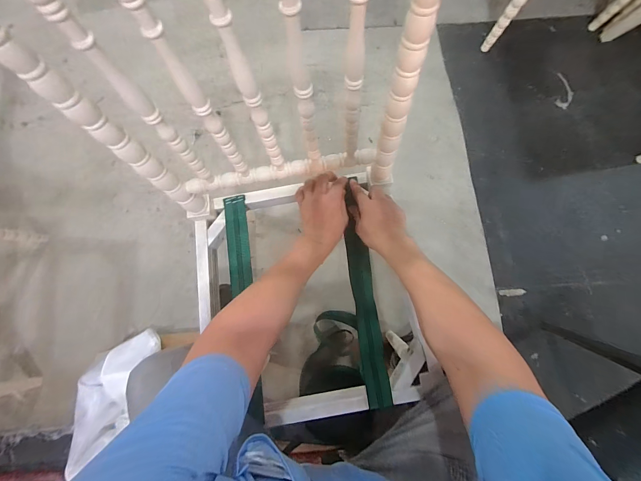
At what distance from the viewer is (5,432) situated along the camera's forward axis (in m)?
0.98

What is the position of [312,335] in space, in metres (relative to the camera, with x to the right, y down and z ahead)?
(-0.026, 0.322, 0.994)

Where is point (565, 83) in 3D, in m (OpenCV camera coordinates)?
(0.895, -0.573, 1.039)

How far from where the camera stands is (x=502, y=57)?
1051 millimetres

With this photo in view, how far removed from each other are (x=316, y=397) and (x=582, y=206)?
1.07 metres

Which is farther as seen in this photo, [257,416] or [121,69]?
[257,416]

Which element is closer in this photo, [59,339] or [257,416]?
[257,416]

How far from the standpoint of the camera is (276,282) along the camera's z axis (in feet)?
1.47

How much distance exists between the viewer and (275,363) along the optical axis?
3.196 ft

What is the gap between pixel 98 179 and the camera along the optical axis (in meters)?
1.10

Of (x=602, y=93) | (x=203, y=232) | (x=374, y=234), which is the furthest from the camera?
(x=602, y=93)

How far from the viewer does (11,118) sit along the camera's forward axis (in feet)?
3.57

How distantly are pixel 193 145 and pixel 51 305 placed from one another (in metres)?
1.04

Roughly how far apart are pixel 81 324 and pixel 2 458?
1.557 feet

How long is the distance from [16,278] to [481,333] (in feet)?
4.78

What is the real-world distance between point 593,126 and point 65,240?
215.2 centimetres

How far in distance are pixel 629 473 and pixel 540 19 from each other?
1.38 metres

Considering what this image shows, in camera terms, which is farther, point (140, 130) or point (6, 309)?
point (6, 309)

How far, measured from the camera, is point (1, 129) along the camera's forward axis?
1.09 m

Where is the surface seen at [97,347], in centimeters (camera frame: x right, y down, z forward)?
(-76.3, 36.8, 101.4)

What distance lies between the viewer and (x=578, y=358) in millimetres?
925

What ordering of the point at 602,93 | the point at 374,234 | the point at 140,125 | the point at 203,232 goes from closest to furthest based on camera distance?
the point at 140,125, the point at 374,234, the point at 203,232, the point at 602,93

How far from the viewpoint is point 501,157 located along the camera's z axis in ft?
3.44
